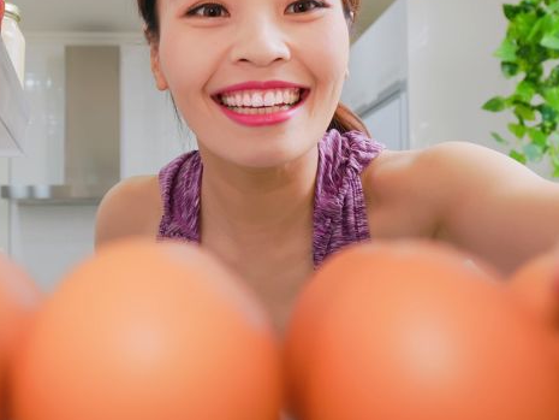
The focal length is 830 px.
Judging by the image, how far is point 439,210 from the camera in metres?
1.31

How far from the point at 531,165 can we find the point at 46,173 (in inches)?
122

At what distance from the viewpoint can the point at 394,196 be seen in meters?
1.40

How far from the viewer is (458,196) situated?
1232mm

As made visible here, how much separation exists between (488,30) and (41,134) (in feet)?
9.46

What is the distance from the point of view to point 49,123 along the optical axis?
17.0 feet

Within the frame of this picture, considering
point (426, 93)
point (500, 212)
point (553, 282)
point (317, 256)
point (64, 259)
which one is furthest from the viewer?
point (64, 259)

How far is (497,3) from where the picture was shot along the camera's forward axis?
3511mm

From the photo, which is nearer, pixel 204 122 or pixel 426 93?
pixel 204 122

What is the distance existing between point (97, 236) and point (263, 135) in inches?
22.8

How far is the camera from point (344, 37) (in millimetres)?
1230

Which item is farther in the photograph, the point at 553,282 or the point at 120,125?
the point at 120,125

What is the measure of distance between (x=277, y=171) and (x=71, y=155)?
405 cm

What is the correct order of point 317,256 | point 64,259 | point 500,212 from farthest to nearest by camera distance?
point 64,259 > point 317,256 > point 500,212

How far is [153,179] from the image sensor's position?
1755 mm

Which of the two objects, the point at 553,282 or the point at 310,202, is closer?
the point at 553,282

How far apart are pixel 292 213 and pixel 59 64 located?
13.6 feet

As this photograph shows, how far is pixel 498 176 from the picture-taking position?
115 centimetres

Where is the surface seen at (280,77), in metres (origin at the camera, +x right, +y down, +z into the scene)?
(0.00, -0.18, 1.17)

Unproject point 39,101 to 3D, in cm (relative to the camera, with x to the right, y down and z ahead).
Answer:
(-154, -69, 519)

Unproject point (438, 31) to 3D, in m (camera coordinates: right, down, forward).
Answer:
(0.62, -0.71, 3.42)

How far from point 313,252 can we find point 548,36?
1629 millimetres

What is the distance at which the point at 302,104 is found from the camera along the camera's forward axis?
1225 mm
